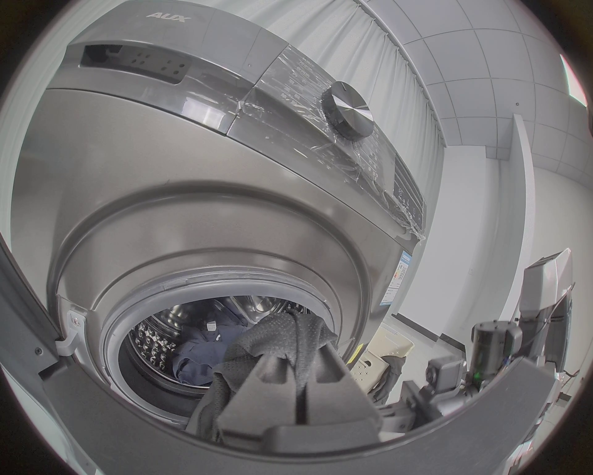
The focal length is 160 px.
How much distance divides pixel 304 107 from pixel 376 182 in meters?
0.108

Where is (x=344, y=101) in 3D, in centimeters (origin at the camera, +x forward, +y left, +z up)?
(11.1, -4.3, 11.9)

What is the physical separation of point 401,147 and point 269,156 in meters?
1.537

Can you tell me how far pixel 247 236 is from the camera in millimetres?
129

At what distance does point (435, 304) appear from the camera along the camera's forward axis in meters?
1.556

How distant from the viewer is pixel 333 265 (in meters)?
0.184

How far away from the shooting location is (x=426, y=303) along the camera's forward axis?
1.658 m

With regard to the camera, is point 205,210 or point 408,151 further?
point 408,151

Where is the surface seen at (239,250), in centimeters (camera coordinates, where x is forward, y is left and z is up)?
(12.9, 4.7, -1.2)

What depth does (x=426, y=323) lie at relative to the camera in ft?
5.151

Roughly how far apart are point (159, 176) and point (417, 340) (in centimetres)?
234.3

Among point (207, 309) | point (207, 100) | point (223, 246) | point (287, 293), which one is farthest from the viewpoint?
point (207, 309)

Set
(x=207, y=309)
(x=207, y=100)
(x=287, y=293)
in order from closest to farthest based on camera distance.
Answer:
(x=207, y=100)
(x=287, y=293)
(x=207, y=309)

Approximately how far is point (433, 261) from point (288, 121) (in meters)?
2.467

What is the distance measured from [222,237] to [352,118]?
0.486 ft

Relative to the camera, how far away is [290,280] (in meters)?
0.155

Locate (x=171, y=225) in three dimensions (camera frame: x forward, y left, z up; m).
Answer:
(0.097, 0.090, 0.008)

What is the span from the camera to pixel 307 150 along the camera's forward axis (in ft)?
0.397

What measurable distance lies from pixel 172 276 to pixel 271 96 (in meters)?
0.151

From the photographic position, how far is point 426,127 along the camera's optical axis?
1.283 metres

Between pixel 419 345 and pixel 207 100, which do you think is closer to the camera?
pixel 207 100

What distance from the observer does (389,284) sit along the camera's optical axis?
0.263 meters

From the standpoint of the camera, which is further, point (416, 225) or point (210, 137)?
point (416, 225)
